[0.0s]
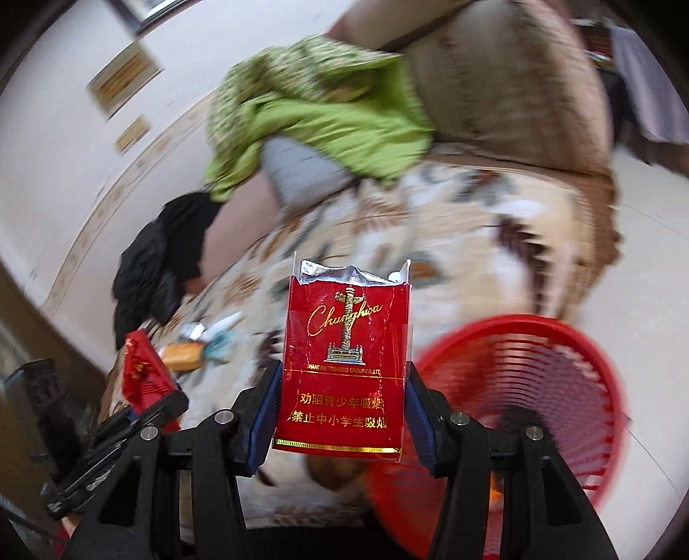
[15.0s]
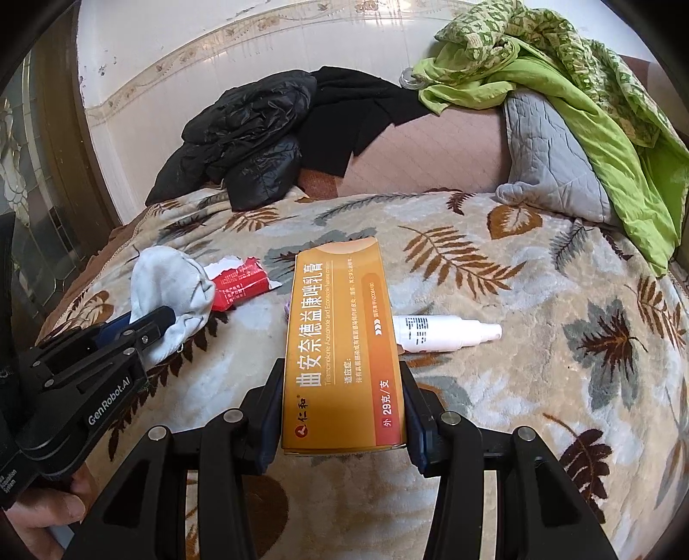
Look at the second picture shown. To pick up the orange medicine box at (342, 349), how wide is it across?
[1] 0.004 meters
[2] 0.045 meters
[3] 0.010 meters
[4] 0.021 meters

2

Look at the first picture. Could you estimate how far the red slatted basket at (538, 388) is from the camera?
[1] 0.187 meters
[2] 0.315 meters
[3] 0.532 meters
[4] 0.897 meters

1

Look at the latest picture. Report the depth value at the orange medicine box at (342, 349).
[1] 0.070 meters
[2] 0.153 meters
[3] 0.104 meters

3

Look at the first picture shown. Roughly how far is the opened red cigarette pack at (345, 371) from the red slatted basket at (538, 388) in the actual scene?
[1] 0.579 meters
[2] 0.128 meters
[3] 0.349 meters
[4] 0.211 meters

4

